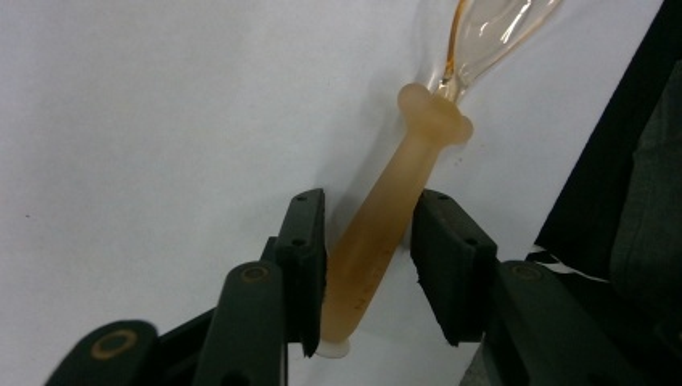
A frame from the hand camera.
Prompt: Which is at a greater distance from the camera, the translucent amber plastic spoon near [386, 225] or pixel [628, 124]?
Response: pixel [628, 124]

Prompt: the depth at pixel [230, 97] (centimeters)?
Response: about 10.0 centimetres

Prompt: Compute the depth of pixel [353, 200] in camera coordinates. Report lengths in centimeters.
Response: about 10.8 centimetres

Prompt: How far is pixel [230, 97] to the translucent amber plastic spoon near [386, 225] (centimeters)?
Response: about 5.7 centimetres

